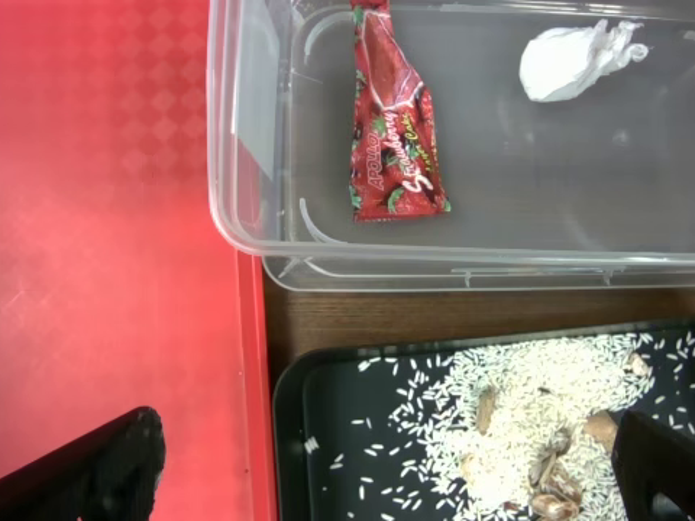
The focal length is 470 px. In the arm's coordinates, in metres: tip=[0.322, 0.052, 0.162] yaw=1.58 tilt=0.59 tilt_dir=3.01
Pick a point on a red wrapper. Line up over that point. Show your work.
Red wrapper: pixel (393, 130)
Where the gripper would land: (359, 367)
Error right in the picture ≈ 0.016 m
Error up in the picture ≈ 0.133 m
Picture right, in the arm's axes = (cos(yaw), sin(yaw)) = (cos(1.58), sin(1.58)) = (-0.009, 1.000)
Picture up, in the arm's axes = (-sin(yaw), cos(yaw)) = (-1.000, -0.009)
Move = error right * picture right + error up * picture up = 0.016 * (-0.009, 1.000) + 0.133 * (-1.000, -0.009) = (-0.133, 0.015) m
Target = tip + move = (0.322, 0.052) + (-0.133, 0.015) = (0.189, 0.067) m
Distance to move = sqrt((-0.133)^2 + 0.015^2) = 0.134 m
Lined up before the move (within 0.02 m)? 0.134 >= 0.02, so no
